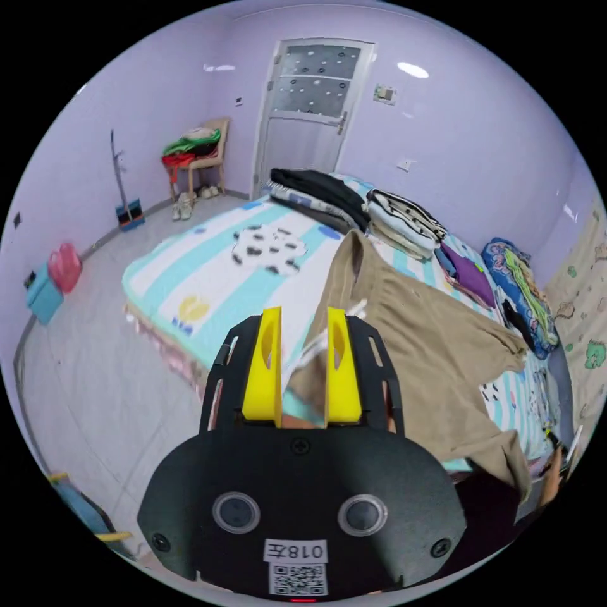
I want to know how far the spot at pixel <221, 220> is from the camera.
470 mm or so.
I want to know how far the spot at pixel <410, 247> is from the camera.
638 mm or so.
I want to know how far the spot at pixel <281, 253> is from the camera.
433 mm or so.
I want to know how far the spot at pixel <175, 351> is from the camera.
273 mm or so.
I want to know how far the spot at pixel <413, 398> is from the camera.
264 mm or so.
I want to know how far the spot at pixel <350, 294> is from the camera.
388 mm or so.
